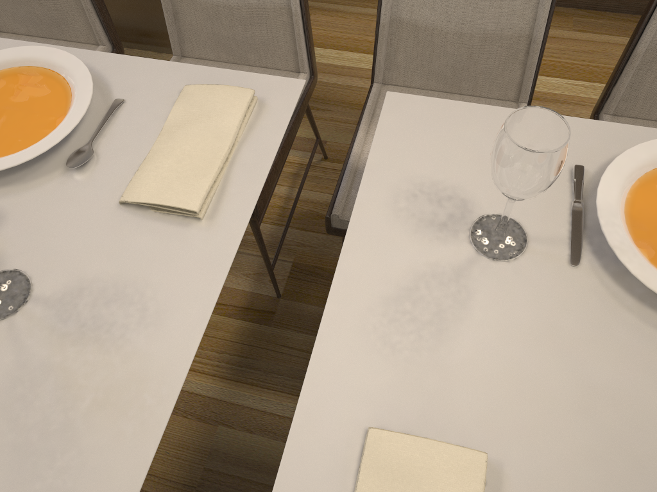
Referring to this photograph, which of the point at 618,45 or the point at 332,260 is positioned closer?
the point at 332,260

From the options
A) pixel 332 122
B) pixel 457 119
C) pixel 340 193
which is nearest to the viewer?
pixel 457 119

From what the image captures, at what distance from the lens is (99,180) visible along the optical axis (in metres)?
0.94

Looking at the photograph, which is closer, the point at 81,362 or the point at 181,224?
the point at 81,362

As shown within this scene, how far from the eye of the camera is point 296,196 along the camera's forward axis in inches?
66.2

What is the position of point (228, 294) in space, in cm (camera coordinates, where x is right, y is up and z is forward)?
(-29, -21, 166)

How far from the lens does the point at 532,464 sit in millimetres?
660

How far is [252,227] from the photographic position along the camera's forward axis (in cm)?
137

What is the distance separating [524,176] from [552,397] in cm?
28

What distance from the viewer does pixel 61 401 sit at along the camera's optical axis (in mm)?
731

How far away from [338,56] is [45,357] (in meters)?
1.74

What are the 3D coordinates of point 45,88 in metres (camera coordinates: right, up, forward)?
(-0.52, 0.25, 1.04)

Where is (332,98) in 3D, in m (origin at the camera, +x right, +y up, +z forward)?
(0.02, 0.46, 2.10)

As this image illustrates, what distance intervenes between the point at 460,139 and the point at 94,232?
607 mm

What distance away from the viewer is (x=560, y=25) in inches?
89.3

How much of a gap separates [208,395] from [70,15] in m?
1.10

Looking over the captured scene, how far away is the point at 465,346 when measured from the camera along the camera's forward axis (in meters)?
0.74

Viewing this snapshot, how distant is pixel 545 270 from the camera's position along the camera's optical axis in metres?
0.80

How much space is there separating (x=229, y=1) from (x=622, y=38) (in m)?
1.62

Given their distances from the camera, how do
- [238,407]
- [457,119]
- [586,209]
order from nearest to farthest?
[586,209] < [457,119] < [238,407]

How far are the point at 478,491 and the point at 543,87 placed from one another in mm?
1765

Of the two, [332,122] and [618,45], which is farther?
[618,45]

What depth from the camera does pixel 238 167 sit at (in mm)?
939
